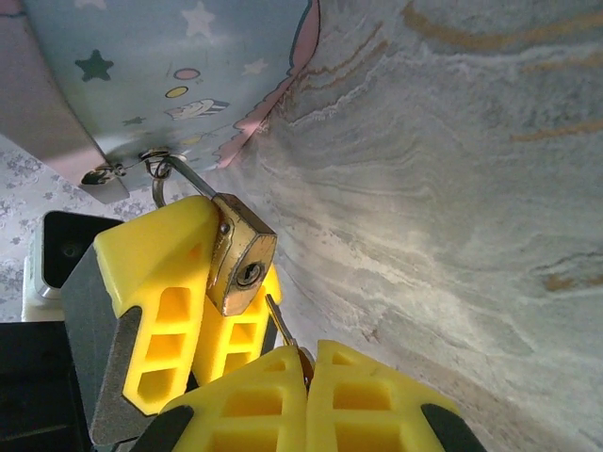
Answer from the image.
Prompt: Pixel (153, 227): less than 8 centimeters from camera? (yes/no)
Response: no

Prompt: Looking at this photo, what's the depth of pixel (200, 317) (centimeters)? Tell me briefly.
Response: About 10.5 centimeters from the camera.

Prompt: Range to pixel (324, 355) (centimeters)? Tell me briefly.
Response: 8.3 centimeters from the camera.

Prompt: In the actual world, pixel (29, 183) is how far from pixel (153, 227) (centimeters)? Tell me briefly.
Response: Estimated: 63.2 centimeters.

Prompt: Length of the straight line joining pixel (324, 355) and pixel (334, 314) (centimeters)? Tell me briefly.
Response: Straight line: 6.0 centimeters.

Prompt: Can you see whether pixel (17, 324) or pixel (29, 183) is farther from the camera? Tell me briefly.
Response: Pixel (29, 183) is deeper.

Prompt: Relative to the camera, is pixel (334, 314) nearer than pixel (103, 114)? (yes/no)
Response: no

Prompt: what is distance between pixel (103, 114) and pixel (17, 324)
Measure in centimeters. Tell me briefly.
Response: 8.9 centimeters

